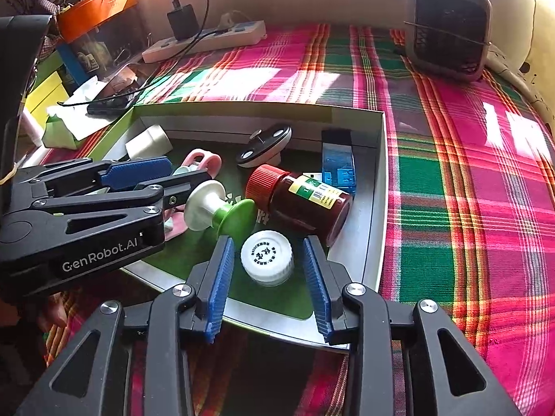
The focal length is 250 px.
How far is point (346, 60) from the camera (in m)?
0.287
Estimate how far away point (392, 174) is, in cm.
16.4
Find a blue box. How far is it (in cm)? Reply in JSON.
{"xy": [338, 163], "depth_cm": 15.5}
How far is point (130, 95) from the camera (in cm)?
31.0
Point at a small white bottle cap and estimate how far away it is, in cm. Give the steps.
Location: (267, 257)
Opposite edges: (241, 263), (292, 254)
Size in the image = √((292 - 241)² + (263 - 254)²) = 52 px
Actual size ≈ 2.6 cm
Depth = focal length · actual size / size in the image = 250 · 2.6 / 52 = 12.5 cm
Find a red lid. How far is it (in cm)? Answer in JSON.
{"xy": [263, 185], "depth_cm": 13.8}
